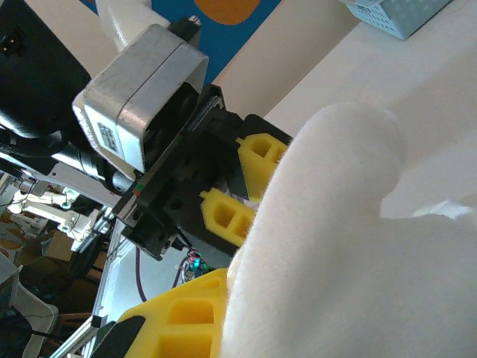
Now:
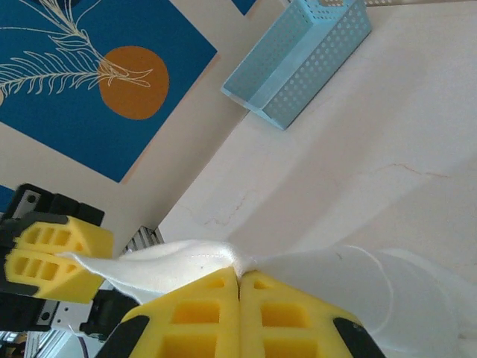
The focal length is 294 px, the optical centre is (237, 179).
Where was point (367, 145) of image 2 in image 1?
out of view
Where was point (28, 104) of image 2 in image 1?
out of view
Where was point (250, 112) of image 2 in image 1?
[361, 23]
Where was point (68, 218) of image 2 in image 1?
moved
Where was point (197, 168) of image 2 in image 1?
[285, 91]
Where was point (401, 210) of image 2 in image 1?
out of view
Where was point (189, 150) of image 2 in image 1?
[279, 67]
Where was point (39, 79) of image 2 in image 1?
out of view
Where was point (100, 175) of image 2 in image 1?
hidden
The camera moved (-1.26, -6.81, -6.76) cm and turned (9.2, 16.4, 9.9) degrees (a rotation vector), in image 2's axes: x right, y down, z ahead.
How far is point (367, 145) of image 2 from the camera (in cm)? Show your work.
In image 1: out of view, so can't triangulate
Depth by eye ≈ 45.8 cm
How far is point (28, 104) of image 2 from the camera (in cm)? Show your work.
In image 1: out of view, so can't triangulate
Depth by eye ≈ 58.3 cm
